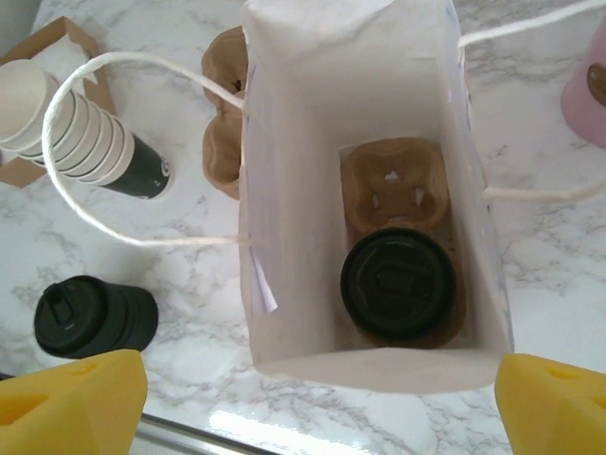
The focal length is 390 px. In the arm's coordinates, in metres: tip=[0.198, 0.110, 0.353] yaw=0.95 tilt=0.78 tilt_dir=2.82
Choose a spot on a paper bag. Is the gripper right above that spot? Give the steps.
Paper bag: at (299, 99)
Spot straight below the gripper: (379, 358)
Error right in the picture ≈ -0.063 m
Error up in the picture ≈ 0.190 m
Picture right, in the arm's axes = (cos(yaw), sin(yaw)) = (cos(0.95), sin(0.95)) = (0.582, 0.813)
Picture up, in the arm's axes = (-sin(yaw), cos(yaw)) = (-0.813, 0.582)
Move = error right × picture right + error up × picture up = -0.063 × (0.582, 0.813) + 0.190 × (-0.813, 0.582) = (-0.191, 0.059) m
New position = tip + move = (0.198, 0.110) + (-0.191, 0.059) = (0.007, 0.169) m
Length of the move = √((-0.191)² + 0.059²) = 0.200 m
Lined up (within 0.02 m)? 0.200 ≥ 0.02, so no
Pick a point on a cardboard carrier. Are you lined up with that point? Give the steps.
Cardboard carrier: at (397, 183)
Spot straight below the gripper: (379, 358)
Error right in the picture ≈ -0.005 m (as if seen from straight overhead; perspective puts the point's pixel right of the landing spot)
Error up in the picture ≈ 0.181 m
Picture right, in the arm's axes = (cos(yaw), sin(yaw)) = (cos(0.95), sin(0.95)) = (0.582, 0.813)
Picture up, in the arm's axes = (-sin(yaw), cos(yaw)) = (-0.813, 0.582)
Move = error right × picture right + error up × picture up = -0.005 × (0.582, 0.813) + 0.181 × (-0.813, 0.582) = (-0.150, 0.101) m
New position = tip + move = (0.198, 0.110) + (-0.150, 0.101) = (0.048, 0.211) m
Length of the move = √((-0.150)² + 0.101²) = 0.181 m
Lined up (within 0.02 m)? 0.181 ≥ 0.02, so no
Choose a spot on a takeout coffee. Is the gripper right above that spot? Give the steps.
Takeout coffee: at (399, 284)
Spot straight below the gripper: (379, 358)
Error right in the picture ≈ 0.001 m
Error up in the picture ≈ 0.049 m
Picture right, in the arm's axes = (cos(yaw), sin(yaw)) = (cos(0.95), sin(0.95)) = (0.582, 0.813)
Picture up, in the arm's axes = (-sin(yaw), cos(yaw)) = (-0.813, 0.582)
Move = error right × picture right + error up × picture up = 0.001 × (0.582, 0.813) + 0.049 × (-0.813, 0.582) = (-0.039, 0.029) m
New position = tip + move = (0.198, 0.110) + (-0.039, 0.029) = (0.159, 0.139) m
Length of the move = √((-0.039)² + 0.029²) = 0.049 m
Lined up (within 0.02 m)? 0.049 ≥ 0.02, so no
